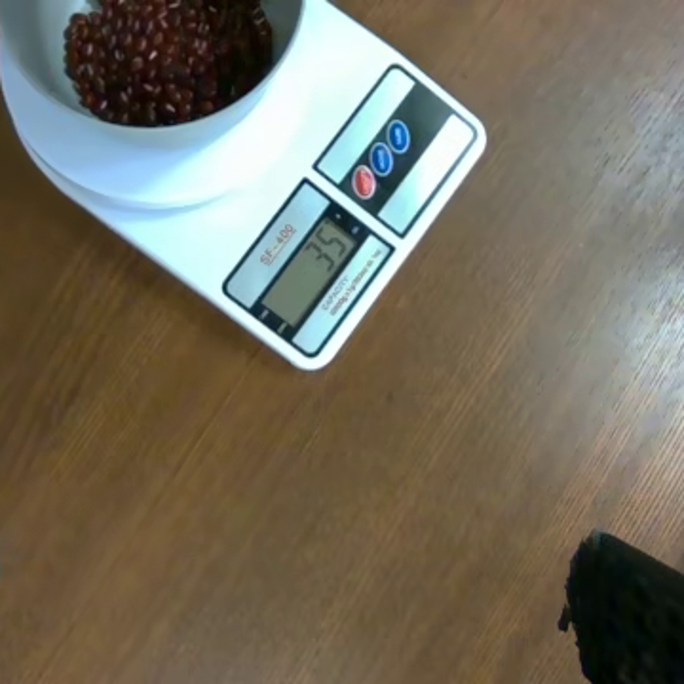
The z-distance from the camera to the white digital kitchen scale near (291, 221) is 0.293 meters.
